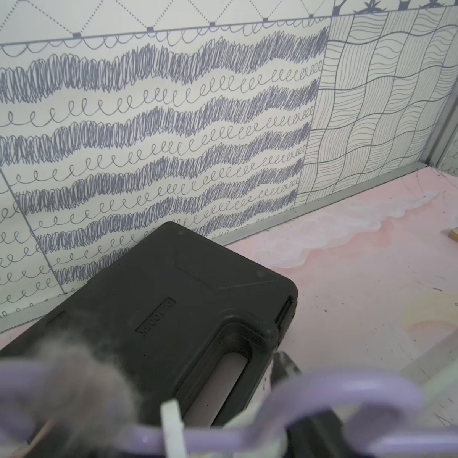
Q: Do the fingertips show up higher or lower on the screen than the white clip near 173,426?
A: Higher.
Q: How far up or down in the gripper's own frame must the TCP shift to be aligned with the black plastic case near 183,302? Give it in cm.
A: Down: 8.7 cm.
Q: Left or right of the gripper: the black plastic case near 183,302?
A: Left.
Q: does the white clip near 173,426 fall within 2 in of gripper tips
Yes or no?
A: Yes.
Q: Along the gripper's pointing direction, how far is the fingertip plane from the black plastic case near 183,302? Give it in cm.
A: 12.5 cm.
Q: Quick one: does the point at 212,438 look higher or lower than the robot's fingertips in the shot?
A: Lower.
